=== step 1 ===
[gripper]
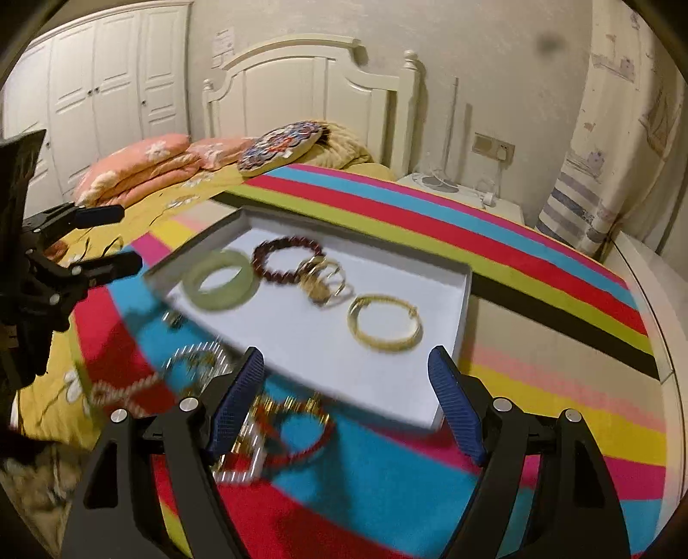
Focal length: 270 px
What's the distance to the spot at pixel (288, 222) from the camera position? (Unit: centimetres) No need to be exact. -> 32 centimeters
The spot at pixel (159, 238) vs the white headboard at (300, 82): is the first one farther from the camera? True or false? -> False
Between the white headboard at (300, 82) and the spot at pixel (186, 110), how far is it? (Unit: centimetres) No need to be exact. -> 144 centimeters
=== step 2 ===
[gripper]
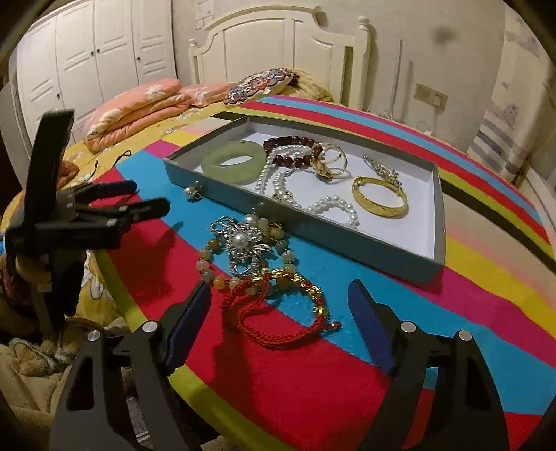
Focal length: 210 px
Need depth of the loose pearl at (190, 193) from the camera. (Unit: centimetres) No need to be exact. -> 21 centimeters
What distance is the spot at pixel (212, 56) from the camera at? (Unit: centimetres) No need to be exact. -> 128 centimeters
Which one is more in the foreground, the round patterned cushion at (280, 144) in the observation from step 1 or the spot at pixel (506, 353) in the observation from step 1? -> The spot at pixel (506, 353) in the observation from step 1
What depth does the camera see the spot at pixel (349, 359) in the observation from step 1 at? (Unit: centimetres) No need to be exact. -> 20 centimeters
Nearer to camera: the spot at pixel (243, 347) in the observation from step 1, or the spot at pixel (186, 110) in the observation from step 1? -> The spot at pixel (243, 347) in the observation from step 1
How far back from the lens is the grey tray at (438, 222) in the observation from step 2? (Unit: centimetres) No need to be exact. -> 15 centimeters
